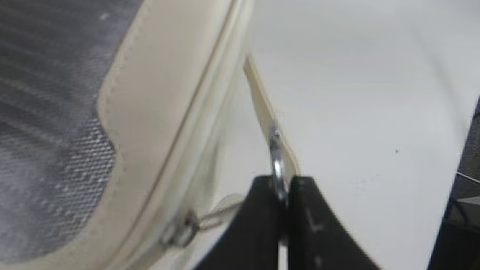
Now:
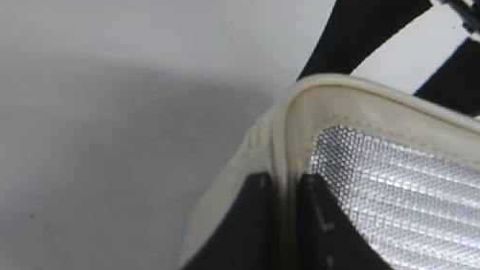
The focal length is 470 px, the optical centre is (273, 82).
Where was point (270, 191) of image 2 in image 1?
on the gripper
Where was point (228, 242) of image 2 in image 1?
on the gripper
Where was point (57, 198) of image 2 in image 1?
out of view
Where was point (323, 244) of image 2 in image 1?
on the gripper
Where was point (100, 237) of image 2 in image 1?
out of view
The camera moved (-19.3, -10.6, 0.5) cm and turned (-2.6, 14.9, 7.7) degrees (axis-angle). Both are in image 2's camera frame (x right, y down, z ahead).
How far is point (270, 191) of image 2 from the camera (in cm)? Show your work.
In image 1: it moves with the camera, so can't triangulate
Estimated depth ~ 10.6 cm
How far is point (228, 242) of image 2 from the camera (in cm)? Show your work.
In image 1: it moves with the camera, so can't triangulate
Estimated depth ~ 8.5 cm
